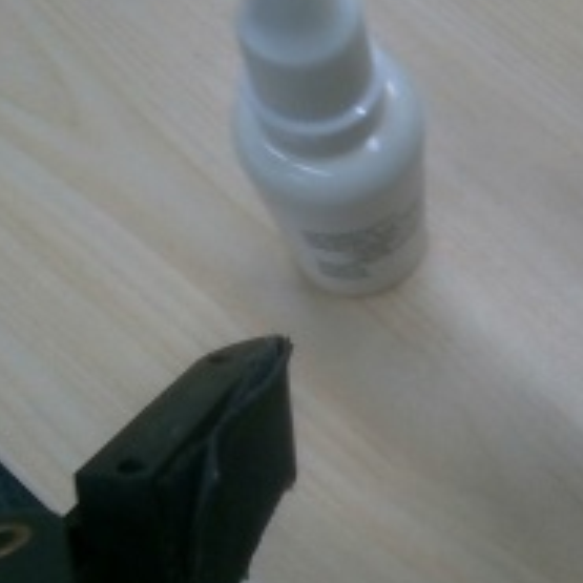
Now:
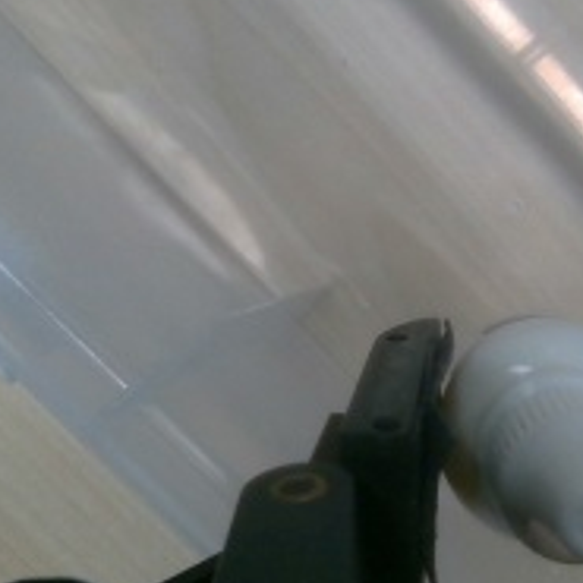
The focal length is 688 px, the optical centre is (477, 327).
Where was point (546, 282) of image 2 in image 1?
out of view
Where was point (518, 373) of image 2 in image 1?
moved
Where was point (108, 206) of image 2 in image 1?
out of view
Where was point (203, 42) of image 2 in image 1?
out of view
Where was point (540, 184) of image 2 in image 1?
out of view
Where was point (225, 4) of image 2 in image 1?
out of view
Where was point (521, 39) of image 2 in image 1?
out of view
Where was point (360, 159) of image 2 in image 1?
out of view
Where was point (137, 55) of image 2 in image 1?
out of view
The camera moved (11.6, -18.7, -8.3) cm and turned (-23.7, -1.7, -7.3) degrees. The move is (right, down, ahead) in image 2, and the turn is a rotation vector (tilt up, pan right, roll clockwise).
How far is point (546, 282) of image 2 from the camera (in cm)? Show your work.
Same point in image 1: out of view, so can't triangulate
Depth by eye ≈ 20.1 cm
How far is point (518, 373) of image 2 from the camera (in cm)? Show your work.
Same point in image 1: it moved, so can't triangulate
Depth by eye ≈ 8.8 cm
